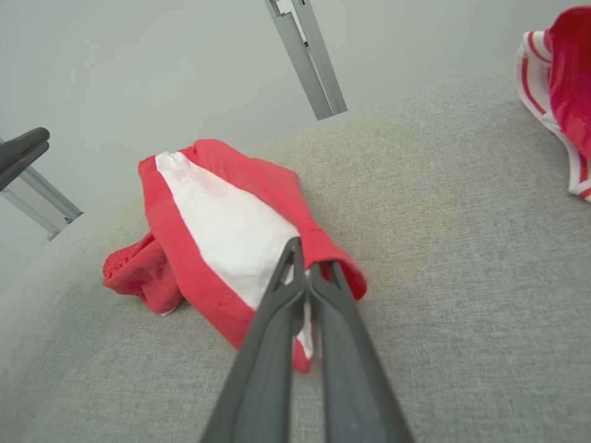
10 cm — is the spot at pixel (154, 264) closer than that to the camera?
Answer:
No
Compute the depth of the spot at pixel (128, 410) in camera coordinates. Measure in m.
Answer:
Approximately 0.195 m.
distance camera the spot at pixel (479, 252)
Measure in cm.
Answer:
16.2 cm.
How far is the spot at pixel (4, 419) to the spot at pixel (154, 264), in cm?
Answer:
I'd say 21.5 cm.
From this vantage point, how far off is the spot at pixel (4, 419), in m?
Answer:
That's 0.252 m.
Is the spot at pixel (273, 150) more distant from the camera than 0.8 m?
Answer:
No
